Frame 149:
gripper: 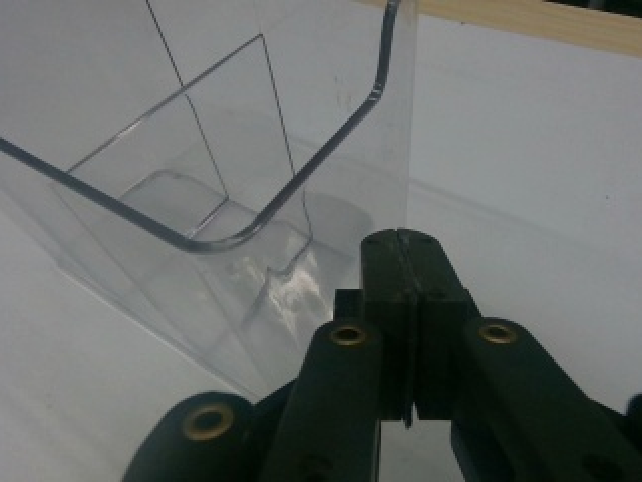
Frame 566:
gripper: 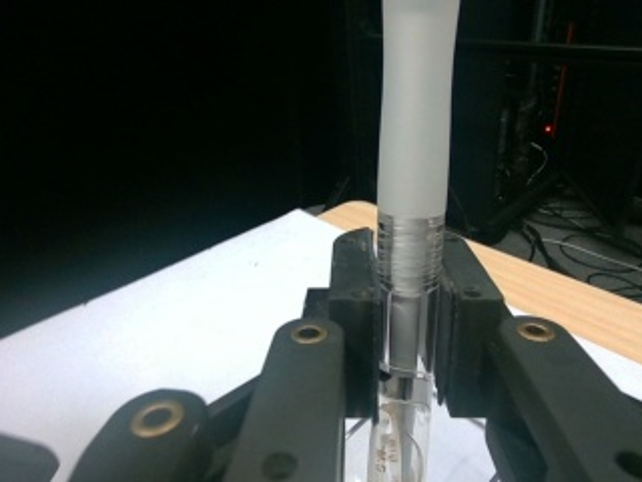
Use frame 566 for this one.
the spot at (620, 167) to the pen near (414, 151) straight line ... 164 cm
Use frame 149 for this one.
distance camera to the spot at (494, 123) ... 20 cm
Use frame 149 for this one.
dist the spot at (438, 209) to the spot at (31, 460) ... 16 cm
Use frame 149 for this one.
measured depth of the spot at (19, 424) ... 14 cm
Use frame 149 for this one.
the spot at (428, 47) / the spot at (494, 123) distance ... 8 cm
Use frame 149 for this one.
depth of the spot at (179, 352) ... 15 cm
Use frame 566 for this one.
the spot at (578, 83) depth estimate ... 169 cm
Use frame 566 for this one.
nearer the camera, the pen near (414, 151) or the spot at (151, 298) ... the pen near (414, 151)
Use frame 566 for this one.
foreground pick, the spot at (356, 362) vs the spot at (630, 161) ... the spot at (356, 362)
